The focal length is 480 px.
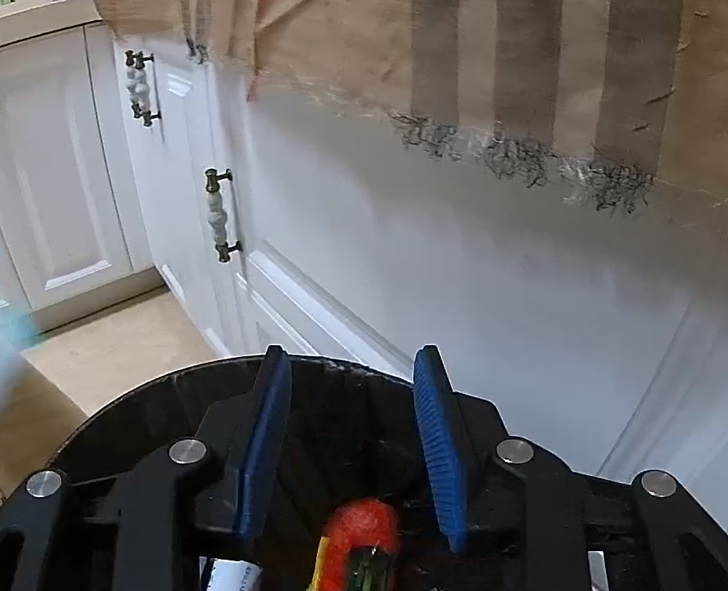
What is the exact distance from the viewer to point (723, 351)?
0.553ft

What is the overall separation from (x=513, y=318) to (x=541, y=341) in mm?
21

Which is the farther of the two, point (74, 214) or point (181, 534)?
point (74, 214)

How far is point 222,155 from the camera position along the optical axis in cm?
51.3

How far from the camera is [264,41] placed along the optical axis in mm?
226

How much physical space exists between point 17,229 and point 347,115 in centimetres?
98.5

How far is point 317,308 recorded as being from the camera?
1.536 feet

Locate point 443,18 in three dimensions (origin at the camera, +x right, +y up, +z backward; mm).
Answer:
(30, 102, -157)

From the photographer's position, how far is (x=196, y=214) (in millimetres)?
686

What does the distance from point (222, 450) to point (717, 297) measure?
19.3 cm

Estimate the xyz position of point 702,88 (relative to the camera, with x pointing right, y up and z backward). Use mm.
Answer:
(101, 57, -107)

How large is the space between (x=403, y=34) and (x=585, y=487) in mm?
173

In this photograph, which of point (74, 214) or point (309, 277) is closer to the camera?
point (309, 277)

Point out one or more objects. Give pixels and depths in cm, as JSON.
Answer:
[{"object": "black trash bin", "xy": [164, 402], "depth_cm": 29.3}, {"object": "green bottle", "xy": [368, 582], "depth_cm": 25.5}]

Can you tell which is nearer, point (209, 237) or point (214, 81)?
point (214, 81)

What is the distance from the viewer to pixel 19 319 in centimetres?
101.2

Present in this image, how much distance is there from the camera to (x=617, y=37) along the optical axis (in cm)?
11.7

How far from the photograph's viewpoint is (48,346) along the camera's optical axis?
1.07 m
